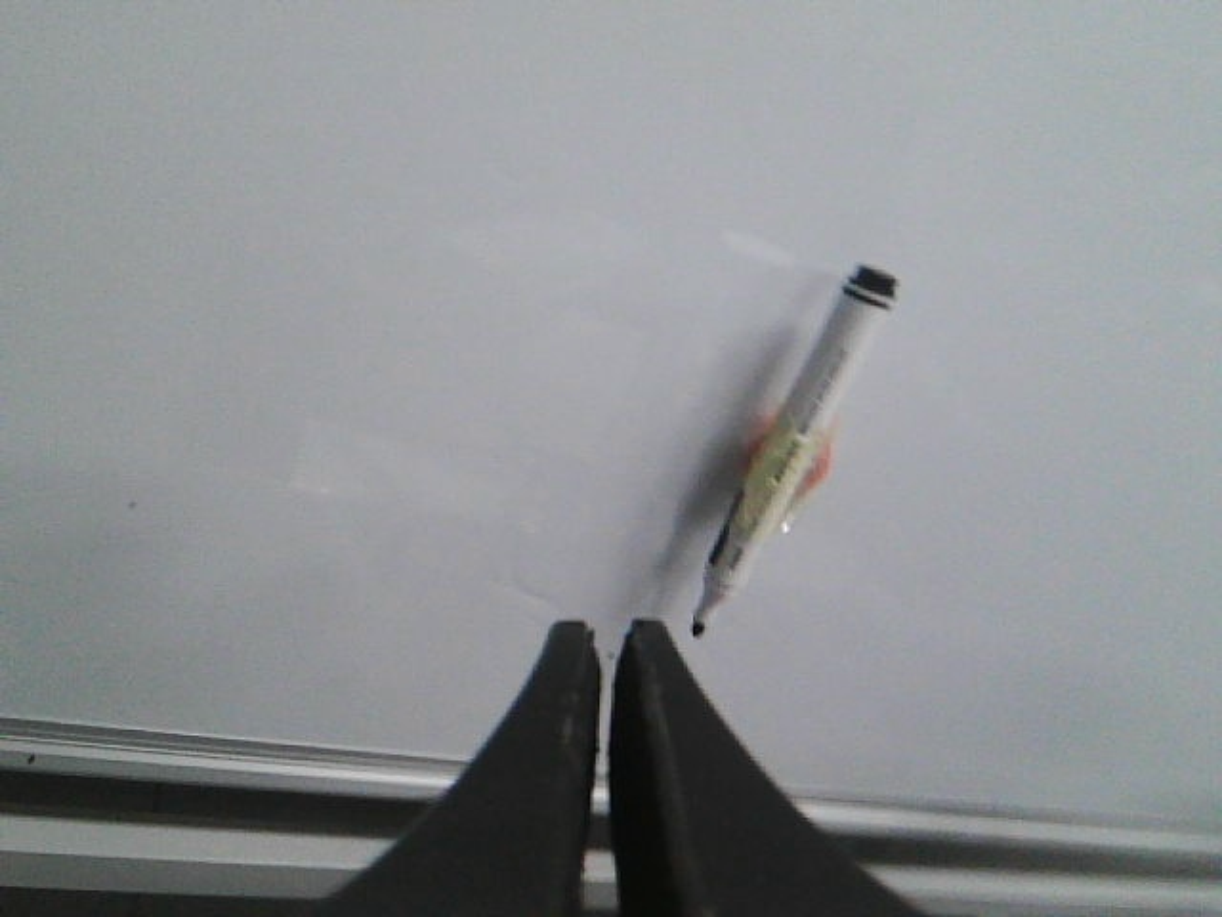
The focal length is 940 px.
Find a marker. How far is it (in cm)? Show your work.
Location: (770, 495)
Endpoints: (718, 604), (874, 270)
Size in pixels = √((874 − 718)² + (604 − 270)²) = 369 px
True size ≈ 11.6 cm
Distance from the camera = focal length × true size ÷ size in pixels = 940 × 11.6 ÷ 369 = 29.6 cm
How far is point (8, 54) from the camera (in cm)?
21.6
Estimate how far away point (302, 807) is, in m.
0.35
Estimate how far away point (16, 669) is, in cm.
28.9
